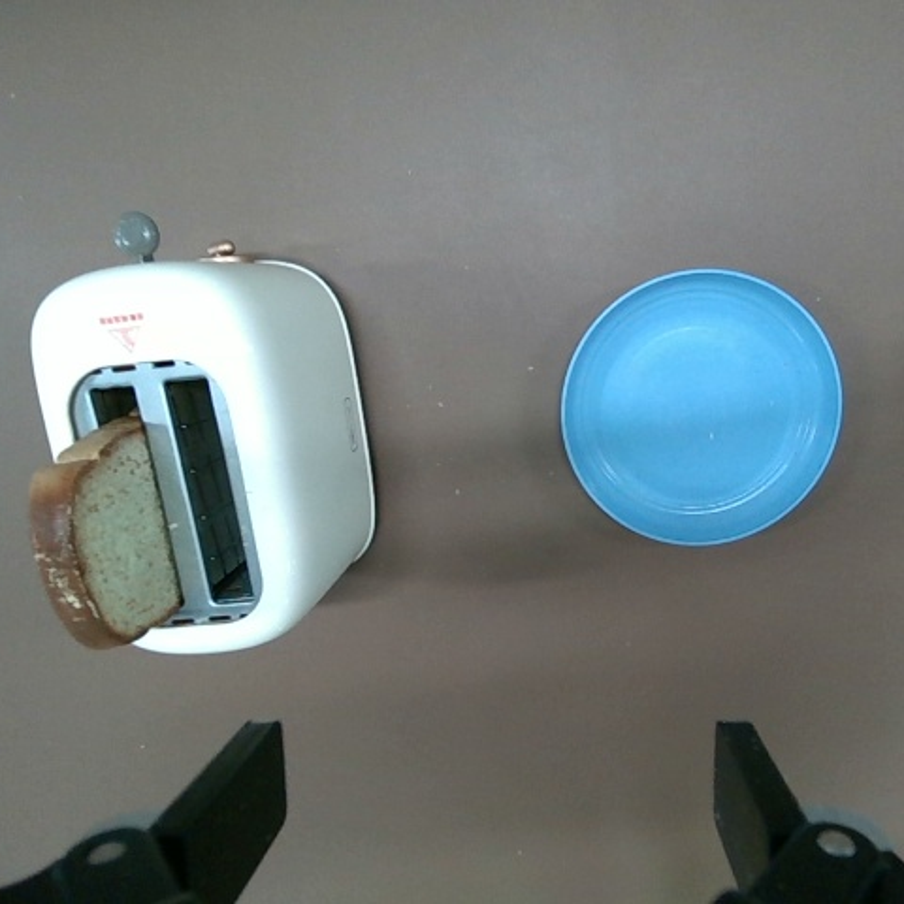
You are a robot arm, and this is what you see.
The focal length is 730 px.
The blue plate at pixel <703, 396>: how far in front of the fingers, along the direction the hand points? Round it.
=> 38 cm.
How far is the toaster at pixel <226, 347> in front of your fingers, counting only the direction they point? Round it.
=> 23 cm.
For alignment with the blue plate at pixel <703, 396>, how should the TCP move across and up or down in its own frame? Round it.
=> 12 cm to the right; 8 cm up.
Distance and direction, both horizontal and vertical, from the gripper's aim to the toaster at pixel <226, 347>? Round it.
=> 16 cm to the left; 10 cm up.
